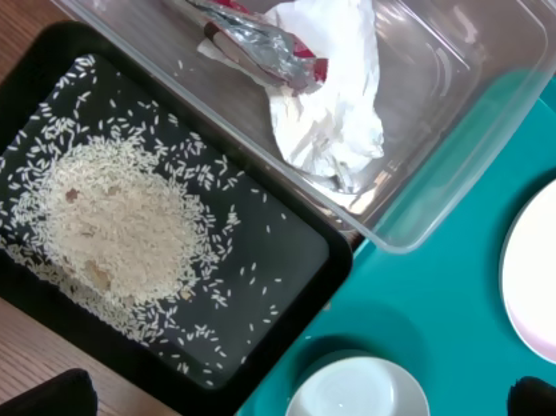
Prompt: Relative to the hand, does the matte black tray at x=206, y=400 fall on the left or right?
a. left
b. right
Response: a

Prompt: Along the approach direction, how far is the matte black tray at x=206, y=400 past the fingertips?
a. 8.0 inches
b. 15.8 inches
Response: a

Prompt: wrist camera vertical offset from the gripper's centerline to the matte black tray at x=206, y=400
a. up by 8.4 inches
b. down by 8.4 inches
Response: b

